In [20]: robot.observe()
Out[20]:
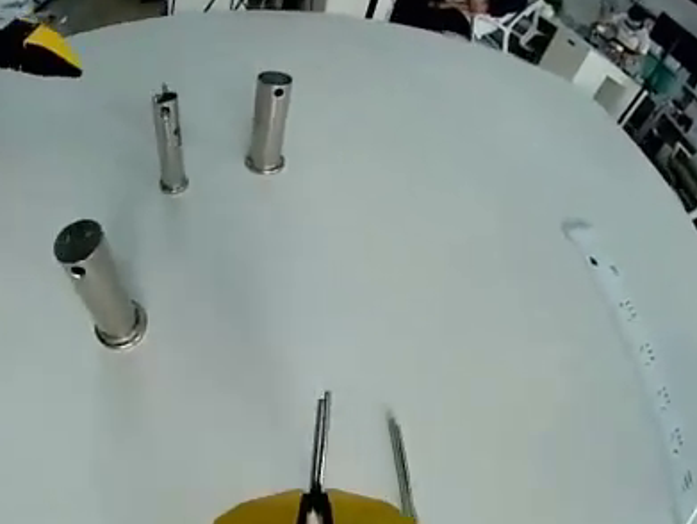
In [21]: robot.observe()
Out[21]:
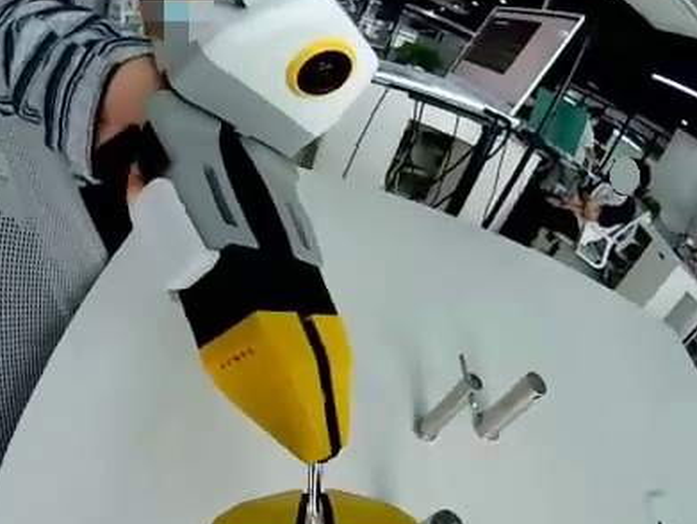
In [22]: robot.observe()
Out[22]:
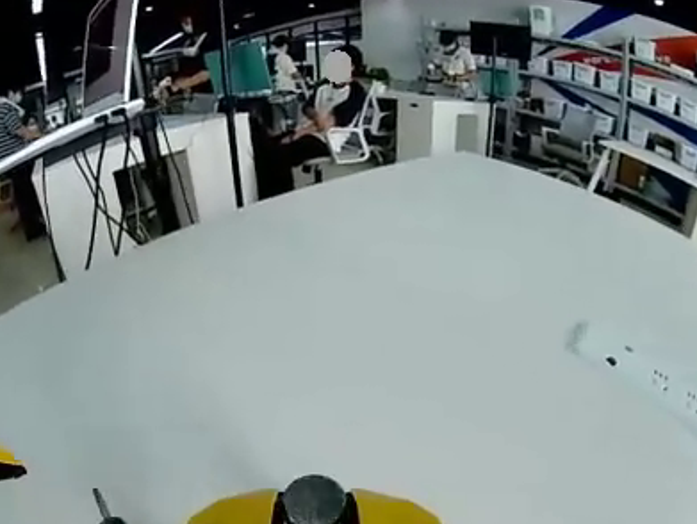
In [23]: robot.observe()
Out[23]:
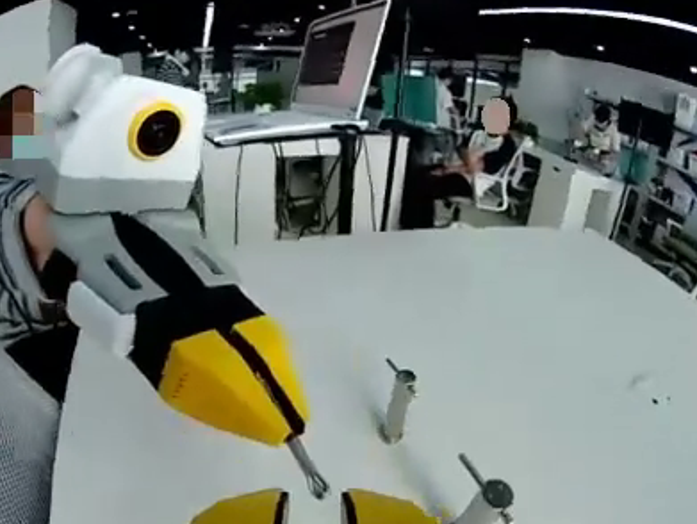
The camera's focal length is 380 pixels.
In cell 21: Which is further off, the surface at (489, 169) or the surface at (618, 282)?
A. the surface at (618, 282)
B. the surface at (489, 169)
A. the surface at (618, 282)
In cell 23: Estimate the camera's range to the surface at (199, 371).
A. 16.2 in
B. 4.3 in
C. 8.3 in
B. 4.3 in
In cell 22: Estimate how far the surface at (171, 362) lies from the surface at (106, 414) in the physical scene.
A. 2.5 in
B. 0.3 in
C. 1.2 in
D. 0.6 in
A. 2.5 in
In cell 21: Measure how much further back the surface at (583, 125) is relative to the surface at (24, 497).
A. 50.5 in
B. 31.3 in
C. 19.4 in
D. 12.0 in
A. 50.5 in
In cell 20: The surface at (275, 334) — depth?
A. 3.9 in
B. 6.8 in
B. 6.8 in
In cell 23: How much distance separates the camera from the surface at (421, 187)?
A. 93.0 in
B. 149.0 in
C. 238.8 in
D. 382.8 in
A. 93.0 in
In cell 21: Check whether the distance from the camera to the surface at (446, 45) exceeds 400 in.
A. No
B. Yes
A. No
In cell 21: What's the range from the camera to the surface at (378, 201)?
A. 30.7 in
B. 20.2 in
B. 20.2 in
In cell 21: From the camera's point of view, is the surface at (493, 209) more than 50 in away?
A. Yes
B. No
A. Yes
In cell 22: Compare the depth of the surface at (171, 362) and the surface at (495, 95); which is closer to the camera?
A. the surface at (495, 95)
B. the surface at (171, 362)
B. the surface at (171, 362)
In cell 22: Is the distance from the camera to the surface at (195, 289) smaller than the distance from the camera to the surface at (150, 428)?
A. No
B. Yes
A. No
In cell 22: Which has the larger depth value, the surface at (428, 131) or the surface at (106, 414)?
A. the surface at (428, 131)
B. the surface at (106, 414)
A. the surface at (428, 131)
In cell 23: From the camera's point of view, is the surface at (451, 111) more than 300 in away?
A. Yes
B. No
B. No
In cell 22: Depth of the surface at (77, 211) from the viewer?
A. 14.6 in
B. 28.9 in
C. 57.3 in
C. 57.3 in
